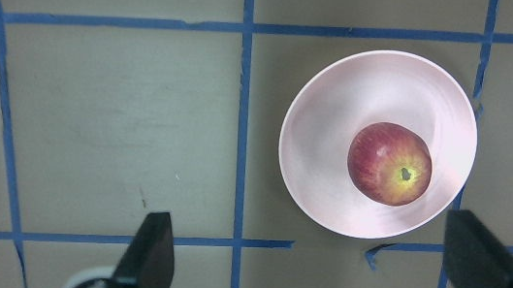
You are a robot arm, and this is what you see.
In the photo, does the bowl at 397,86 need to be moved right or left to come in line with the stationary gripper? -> left
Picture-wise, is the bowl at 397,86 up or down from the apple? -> up
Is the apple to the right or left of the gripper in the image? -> right
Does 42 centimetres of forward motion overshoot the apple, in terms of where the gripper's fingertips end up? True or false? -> true
